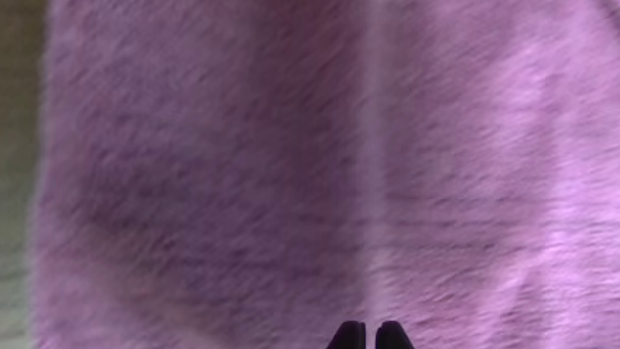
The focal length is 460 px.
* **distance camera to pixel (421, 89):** 13.6 centimetres
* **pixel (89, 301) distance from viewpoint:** 12.1 centimetres
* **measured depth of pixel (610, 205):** 15.2 centimetres
